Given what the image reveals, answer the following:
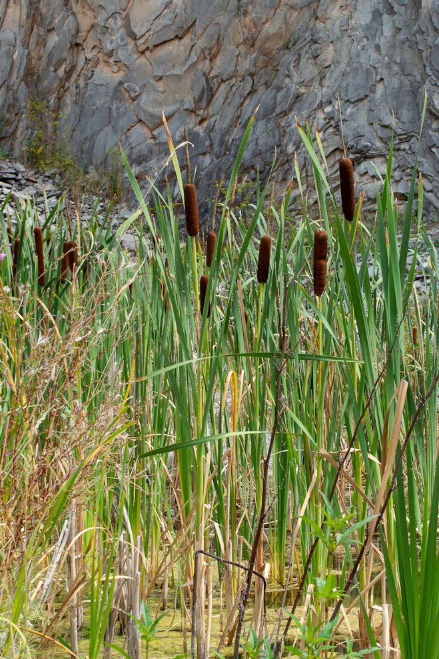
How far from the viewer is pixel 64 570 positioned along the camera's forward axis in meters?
1.99

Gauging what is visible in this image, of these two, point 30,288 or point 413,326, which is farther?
point 413,326

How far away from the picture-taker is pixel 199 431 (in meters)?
1.48

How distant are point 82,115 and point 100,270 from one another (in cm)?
1358

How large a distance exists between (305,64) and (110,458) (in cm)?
1264

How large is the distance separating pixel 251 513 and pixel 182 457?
1.93 feet

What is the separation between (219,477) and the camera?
1.76 meters

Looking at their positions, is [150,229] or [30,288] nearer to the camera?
[150,229]

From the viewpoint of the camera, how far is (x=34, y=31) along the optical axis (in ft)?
51.6

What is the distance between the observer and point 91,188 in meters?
14.1

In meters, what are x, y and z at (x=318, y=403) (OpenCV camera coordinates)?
(0.23, 0.17, 1.79)

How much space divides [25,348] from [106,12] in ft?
47.3

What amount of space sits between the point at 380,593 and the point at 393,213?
4.05 ft

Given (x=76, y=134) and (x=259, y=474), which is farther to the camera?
(x=76, y=134)

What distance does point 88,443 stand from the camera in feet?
4.58

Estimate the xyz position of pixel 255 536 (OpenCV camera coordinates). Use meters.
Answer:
(0.06, 0.35, 1.28)

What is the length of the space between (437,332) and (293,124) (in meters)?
11.5

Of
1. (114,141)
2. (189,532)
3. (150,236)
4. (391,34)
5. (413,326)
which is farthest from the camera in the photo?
(114,141)

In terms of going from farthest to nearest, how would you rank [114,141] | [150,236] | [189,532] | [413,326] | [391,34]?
[114,141] > [391,34] > [413,326] > [150,236] > [189,532]

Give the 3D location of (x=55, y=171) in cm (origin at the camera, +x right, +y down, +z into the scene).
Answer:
(-300, -290, 1440)

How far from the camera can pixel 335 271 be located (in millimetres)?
1747

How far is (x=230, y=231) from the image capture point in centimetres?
181

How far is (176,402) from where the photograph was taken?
5.02 feet
